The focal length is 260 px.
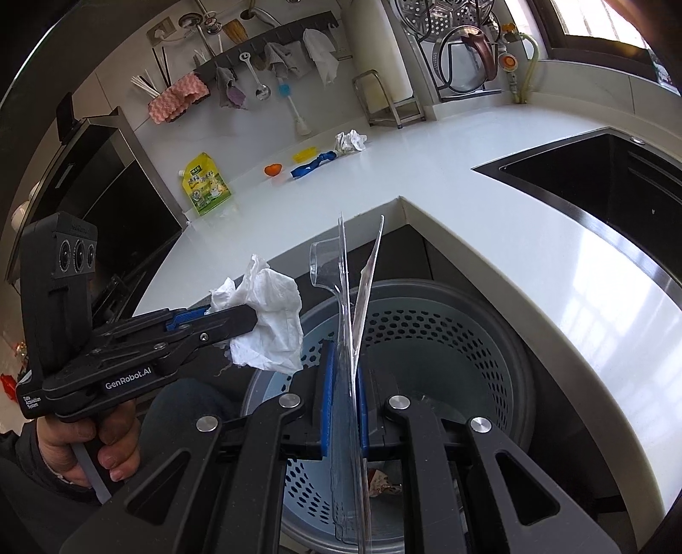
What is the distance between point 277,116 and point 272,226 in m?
0.54

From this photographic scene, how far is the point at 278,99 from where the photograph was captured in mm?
611

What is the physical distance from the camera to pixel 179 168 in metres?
0.65

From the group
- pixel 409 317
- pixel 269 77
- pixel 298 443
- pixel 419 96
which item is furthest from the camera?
pixel 269 77

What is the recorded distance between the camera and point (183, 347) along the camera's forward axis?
0.12 meters

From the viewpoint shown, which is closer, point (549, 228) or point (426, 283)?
point (549, 228)

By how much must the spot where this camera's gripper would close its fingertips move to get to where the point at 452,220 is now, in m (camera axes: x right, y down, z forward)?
(0.091, -0.094, 0.070)

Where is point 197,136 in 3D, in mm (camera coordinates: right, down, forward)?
(-444, -475, 611)

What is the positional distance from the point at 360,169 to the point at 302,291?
0.22 m

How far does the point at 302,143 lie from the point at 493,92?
0.57 metres

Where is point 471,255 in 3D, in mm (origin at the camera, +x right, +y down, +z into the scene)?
(94, -26, 173)

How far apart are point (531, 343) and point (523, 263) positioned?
0.05 meters

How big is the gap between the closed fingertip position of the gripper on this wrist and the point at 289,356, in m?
0.05

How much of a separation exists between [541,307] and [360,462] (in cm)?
12.1

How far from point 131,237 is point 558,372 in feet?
3.34

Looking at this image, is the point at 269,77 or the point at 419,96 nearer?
the point at 419,96

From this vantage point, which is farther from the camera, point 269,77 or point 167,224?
point 167,224

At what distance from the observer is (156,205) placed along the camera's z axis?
0.63 metres

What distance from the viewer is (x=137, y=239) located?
66.2 centimetres

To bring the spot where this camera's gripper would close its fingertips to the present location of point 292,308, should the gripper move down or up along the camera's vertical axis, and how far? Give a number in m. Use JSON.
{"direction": "up", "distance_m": 0.025}

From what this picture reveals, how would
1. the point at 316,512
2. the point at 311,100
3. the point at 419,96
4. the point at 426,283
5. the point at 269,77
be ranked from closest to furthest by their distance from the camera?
the point at 316,512 → the point at 426,283 → the point at 419,96 → the point at 269,77 → the point at 311,100

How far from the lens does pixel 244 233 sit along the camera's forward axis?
0.38 metres

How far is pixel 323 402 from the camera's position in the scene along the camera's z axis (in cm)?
8.1

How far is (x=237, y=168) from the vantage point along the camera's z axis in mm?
713

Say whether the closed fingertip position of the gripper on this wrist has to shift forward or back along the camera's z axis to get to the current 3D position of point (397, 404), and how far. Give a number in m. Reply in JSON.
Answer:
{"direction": "back", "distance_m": 0.052}

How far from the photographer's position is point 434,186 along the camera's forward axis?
0.25 metres

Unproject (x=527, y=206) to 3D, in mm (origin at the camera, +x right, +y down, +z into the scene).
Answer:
(157, -72, 174)
